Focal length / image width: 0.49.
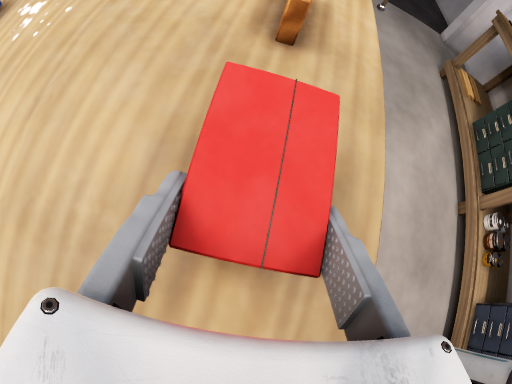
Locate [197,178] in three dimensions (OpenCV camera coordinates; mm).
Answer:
(-27, -6, 117)

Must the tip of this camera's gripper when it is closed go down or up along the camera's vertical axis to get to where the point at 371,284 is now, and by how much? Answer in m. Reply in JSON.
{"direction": "down", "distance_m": 0.029}

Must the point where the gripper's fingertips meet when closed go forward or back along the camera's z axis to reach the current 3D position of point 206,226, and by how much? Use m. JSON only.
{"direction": "back", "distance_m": 0.034}

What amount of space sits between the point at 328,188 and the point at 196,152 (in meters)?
0.069

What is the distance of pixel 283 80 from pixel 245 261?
0.104m

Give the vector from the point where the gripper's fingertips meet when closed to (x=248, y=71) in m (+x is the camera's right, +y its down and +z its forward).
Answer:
(-0.002, -0.076, -0.009)

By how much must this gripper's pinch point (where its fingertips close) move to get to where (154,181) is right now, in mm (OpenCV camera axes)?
(-90, -15, 70)

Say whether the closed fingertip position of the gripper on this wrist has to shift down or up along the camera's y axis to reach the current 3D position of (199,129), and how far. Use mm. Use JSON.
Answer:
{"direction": "up", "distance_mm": 66}

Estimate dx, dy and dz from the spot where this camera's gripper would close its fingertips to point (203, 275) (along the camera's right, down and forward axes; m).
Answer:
(-0.043, 0.066, 0.059)

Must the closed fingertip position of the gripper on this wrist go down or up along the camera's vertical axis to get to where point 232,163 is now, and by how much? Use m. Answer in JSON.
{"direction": "up", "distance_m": 0.019}

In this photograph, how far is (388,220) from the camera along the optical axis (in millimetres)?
1262

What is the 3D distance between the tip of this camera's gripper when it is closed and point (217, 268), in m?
0.092

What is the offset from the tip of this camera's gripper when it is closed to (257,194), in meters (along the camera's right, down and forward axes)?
(0.003, -0.004, -0.026)

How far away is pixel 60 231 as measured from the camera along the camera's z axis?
18.8cm

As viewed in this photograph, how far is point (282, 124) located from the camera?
132 mm

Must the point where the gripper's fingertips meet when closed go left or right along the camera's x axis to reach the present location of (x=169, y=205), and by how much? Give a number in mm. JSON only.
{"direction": "left", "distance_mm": 34}

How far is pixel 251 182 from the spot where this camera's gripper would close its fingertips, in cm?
2.7

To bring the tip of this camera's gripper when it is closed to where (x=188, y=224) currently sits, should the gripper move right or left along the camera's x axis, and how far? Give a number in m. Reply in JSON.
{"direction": "left", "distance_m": 0.028}

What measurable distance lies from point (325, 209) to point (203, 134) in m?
0.072

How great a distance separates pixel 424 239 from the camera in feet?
4.204
